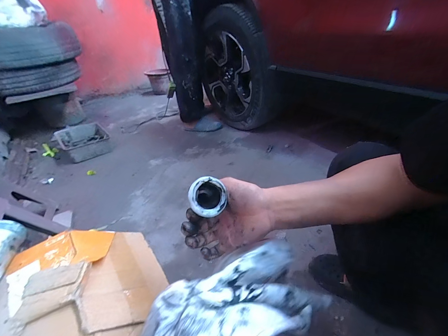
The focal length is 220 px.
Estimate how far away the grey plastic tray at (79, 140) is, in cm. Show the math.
Endpoints: (60, 149), (108, 133)
Actual span ≈ 34.7 cm
Span in pixels = √((108 - 60)² + (149 - 133)²) = 51 px
Depth = focal length · actual span / span in pixels = 220 · 34.7 / 51 = 149.7 cm
